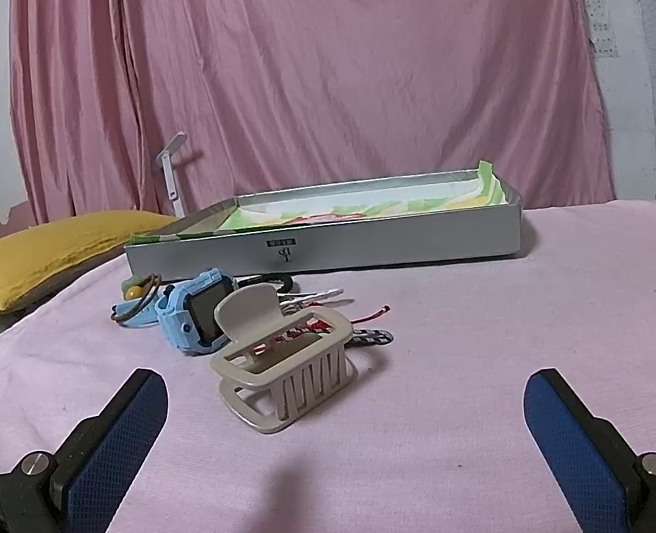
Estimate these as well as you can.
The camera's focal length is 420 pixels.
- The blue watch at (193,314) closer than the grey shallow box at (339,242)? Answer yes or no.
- yes
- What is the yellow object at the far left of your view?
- A cushion or pillow
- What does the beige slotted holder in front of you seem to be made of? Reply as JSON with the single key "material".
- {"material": "plastic"}
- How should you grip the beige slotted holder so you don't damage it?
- Gently, by its sturdy rim
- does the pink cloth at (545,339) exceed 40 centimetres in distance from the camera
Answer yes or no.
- no
